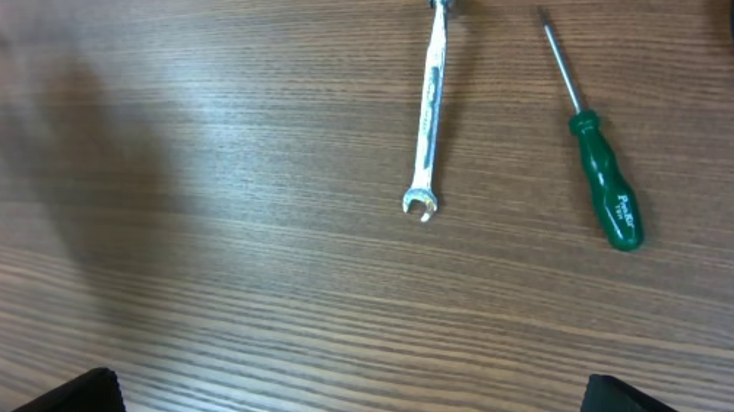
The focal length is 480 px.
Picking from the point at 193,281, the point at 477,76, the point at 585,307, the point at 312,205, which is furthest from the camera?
the point at 193,281

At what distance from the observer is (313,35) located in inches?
12.08

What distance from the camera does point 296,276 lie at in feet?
0.989

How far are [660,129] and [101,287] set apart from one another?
0.377 metres

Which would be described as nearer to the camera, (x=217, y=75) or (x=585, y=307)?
(x=585, y=307)

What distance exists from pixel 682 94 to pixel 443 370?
193mm

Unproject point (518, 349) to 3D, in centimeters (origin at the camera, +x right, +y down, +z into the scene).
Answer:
(8.3, 8.0, 26.2)

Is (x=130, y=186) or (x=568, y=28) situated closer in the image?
(x=568, y=28)

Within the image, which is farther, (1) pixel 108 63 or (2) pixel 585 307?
(1) pixel 108 63

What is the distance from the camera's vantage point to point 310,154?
303 mm

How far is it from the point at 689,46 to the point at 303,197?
0.225 metres

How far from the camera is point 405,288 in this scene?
0.281 m

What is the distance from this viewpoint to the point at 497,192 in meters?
0.269

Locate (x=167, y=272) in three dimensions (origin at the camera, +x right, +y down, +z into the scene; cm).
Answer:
(-14.2, 4.7, 33.0)

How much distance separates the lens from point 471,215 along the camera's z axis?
27.3cm

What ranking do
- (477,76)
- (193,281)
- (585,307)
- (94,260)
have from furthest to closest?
(94,260)
(193,281)
(477,76)
(585,307)

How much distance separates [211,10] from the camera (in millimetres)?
330

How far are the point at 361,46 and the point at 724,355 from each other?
0.257 meters

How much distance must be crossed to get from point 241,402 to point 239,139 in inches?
6.93

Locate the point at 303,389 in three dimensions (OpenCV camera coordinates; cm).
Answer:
(-4.1, 11.7, 29.6)

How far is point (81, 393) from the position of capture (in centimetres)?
7.8

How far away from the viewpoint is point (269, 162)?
311mm

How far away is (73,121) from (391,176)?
259 mm
